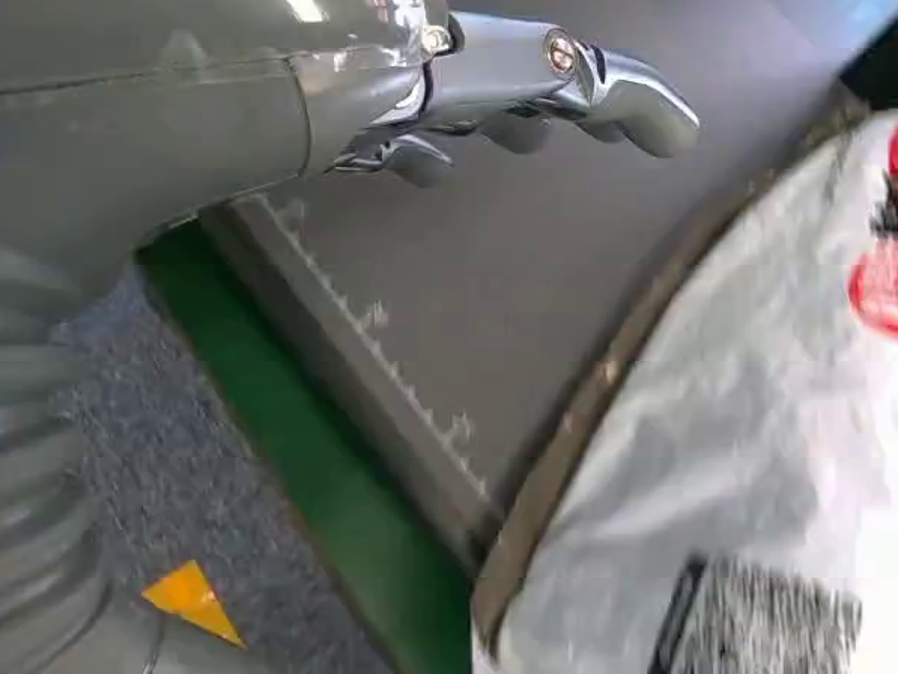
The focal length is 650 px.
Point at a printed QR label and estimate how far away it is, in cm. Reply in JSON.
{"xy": [754, 622], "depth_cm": 14.4}
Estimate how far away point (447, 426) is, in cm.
20.8
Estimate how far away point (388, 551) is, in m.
0.215
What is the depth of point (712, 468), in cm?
17.3
